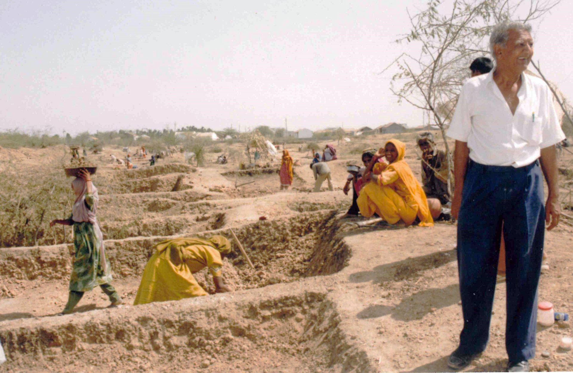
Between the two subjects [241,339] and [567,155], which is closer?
[241,339]

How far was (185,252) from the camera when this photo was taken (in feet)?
13.9

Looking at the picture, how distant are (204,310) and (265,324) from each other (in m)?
0.52

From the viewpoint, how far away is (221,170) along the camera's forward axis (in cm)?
1870

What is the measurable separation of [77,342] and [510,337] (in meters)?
3.11

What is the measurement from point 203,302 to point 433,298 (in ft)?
6.05

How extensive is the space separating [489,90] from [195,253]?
3013 mm

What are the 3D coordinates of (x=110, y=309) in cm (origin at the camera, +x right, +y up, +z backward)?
(-148, -103, -377)

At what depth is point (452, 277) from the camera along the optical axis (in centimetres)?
372

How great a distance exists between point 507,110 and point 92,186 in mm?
4067

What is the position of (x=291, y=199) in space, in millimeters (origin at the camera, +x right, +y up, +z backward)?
(94, -255, -9109)

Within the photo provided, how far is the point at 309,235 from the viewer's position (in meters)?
6.66

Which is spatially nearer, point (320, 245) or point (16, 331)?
point (16, 331)

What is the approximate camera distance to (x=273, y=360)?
3.40 meters

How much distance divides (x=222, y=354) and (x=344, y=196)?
6.20 m

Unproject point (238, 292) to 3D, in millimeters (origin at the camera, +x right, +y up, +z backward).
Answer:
(-416, -929, -3918)

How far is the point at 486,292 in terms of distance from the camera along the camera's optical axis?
2.30 meters

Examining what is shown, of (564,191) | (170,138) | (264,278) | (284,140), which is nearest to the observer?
(264,278)

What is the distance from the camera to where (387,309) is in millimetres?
3367

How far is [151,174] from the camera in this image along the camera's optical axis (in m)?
16.2

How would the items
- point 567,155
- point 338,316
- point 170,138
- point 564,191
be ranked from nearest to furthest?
point 338,316 → point 564,191 → point 567,155 → point 170,138

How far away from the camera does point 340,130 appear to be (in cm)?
4547

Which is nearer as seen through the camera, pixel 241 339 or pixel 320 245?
pixel 241 339
